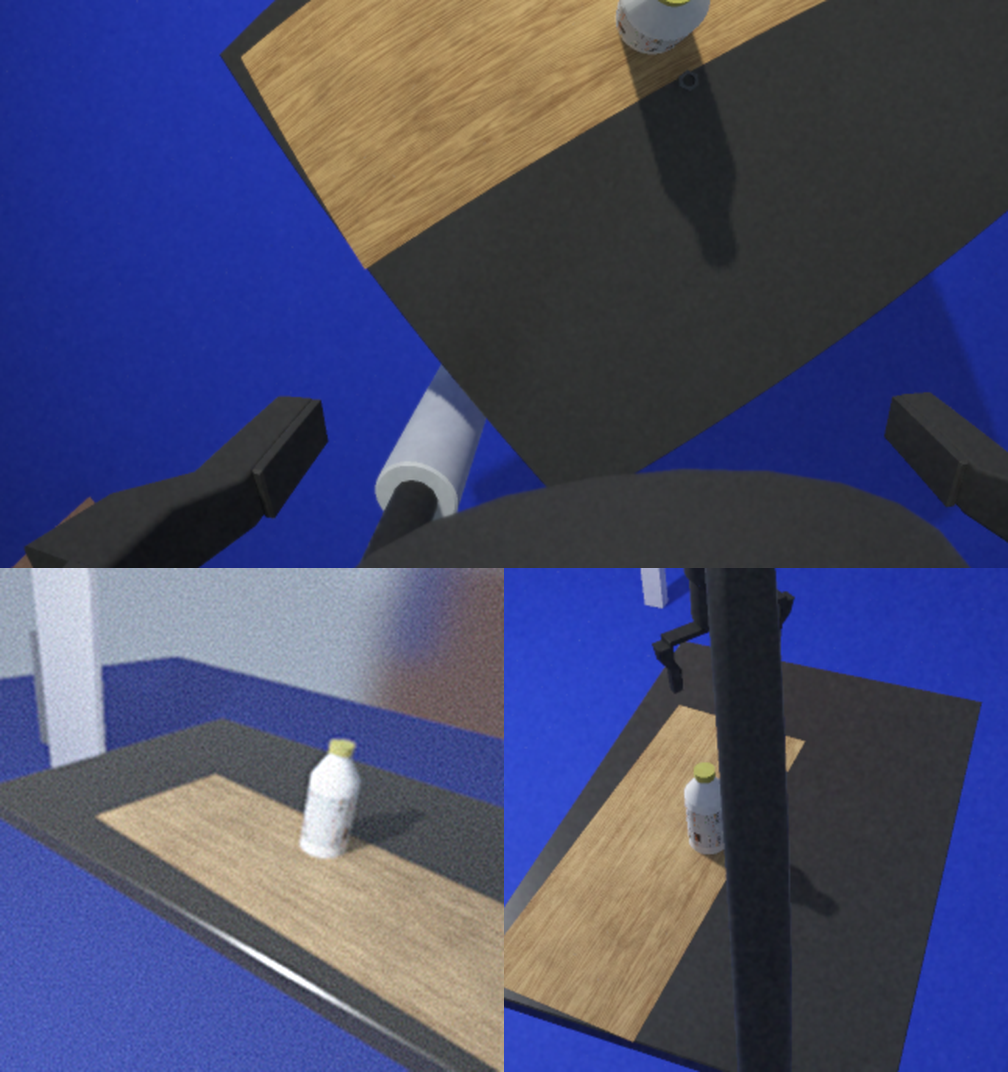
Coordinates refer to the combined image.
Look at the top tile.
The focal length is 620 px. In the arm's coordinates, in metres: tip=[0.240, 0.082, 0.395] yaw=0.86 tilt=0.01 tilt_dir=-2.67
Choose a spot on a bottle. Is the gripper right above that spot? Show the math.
Bottle: pixel (662, 4)
Spot straight below the gripper: (591, 183)
Error right in the image ≈ 0.044 m
Error up in the image ≈ 0.134 m
Image right, in the arm's axes = (cos(yaw), sin(yaw)) = (cos(0.86), sin(0.86)) = (0.652, 0.758)
Image up, in the arm's axes = (-sin(yaw), cos(yaw)) = (-0.758, 0.652)
Move = error right · image right + error up · image up = 0.044 · (0.652, 0.758) + 0.134 · (-0.758, 0.652) = (-0.073, 0.121) m
New position = tip + move = (0.240, 0.082) + (-0.073, 0.121) = (0.167, 0.203) m
Length of the move = √((-0.073)² + 0.121²) = 0.141 m
Lined up (within 0.02 m)? 0.141 ≥ 0.02, so no
